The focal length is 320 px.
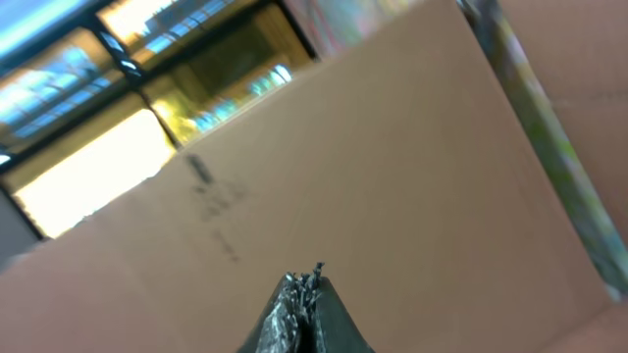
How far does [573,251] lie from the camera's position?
65.7cm

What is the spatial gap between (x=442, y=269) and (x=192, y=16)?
2809 mm

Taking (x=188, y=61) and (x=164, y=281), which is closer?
(x=164, y=281)

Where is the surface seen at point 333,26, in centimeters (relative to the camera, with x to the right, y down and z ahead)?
(13.4, -90.2, 193.3)

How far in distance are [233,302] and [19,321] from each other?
0.426 metres

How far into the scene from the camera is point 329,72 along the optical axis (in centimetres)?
61.2

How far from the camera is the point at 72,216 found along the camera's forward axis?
100.64 inches

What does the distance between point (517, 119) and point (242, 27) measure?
2576 millimetres

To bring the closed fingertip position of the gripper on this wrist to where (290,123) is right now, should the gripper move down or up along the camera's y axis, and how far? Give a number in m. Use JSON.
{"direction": "up", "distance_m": 0.136}

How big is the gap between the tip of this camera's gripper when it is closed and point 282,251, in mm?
560

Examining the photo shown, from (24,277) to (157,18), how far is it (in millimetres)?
2591

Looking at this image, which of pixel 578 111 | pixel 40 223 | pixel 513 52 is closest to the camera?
pixel 578 111

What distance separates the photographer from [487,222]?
0.645m

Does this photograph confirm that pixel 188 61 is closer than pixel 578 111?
No

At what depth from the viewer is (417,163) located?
630mm

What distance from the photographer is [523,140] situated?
0.634m

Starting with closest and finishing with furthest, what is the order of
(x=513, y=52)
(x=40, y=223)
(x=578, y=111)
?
(x=578, y=111) → (x=513, y=52) → (x=40, y=223)

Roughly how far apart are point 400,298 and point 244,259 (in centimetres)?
32.8

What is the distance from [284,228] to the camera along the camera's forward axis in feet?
2.086

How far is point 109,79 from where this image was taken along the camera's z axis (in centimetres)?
254.9

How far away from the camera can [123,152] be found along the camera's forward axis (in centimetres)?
258.1

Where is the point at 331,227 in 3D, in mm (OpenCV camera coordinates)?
(40, 106, 637)

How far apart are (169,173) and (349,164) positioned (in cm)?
35.4

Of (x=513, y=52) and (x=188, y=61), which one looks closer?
(x=513, y=52)

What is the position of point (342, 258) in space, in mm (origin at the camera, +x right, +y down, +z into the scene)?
(64, 168, 642)

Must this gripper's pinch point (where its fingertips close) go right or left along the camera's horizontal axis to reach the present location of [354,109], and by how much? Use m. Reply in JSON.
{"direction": "right", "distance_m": 0.085}

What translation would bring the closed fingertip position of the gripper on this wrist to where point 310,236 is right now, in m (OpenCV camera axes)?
(-0.001, 0.089, 0.543)
